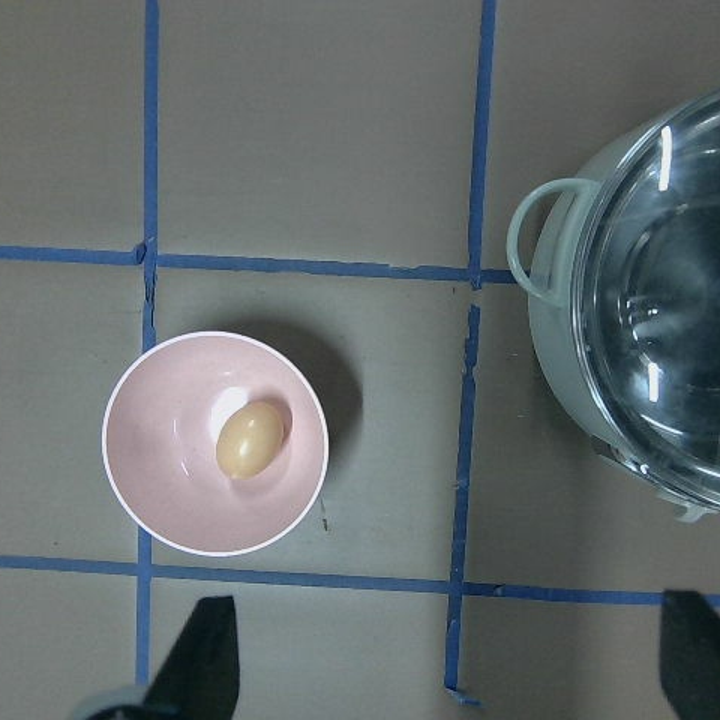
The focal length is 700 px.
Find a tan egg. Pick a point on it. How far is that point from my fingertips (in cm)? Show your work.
Where the fingertips would meet: pixel (443, 612), depth ≈ 16.0 cm
Tan egg: pixel (251, 438), depth ≈ 48.8 cm
Ahead = object depth − fingertip depth = 48.8 − 16.0 = 32.8 cm
Right of the fingertips ≈ -10.9 cm
Down from the fingertips ≈ -0.4 cm
Straight-line distance = √(ahead² + right² + down²) = √(32.8² + (-10.9)² + (-0.4)²) = 34.6 cm
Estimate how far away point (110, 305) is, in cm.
52.0
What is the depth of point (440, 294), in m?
0.512
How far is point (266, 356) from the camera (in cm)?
49.1
